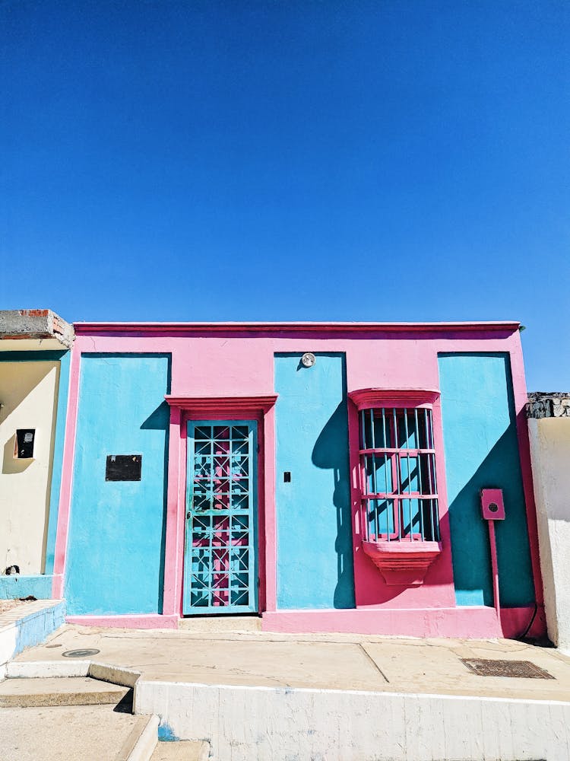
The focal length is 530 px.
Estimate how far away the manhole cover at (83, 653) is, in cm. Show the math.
Edge pixels: (61, 655), (100, 652)
Real span: about 36.8 cm
Span in pixels = sqrt((100 - 61)^2 + (655 - 652)^2) = 39 px
Distance = focal length * real span / span in pixels = 530 * 36.8 / 39 = 500.1 cm
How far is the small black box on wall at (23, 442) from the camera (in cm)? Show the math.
Edge pixels: (25, 428), (24, 459)
Real span: about 38.1 cm
Span in pixels = sqrt((25 - 24)^2 + (459 - 428)^2) = 31 px
Distance = focal length * real span / span in pixels = 530 * 38.1 / 31 = 651.4 cm
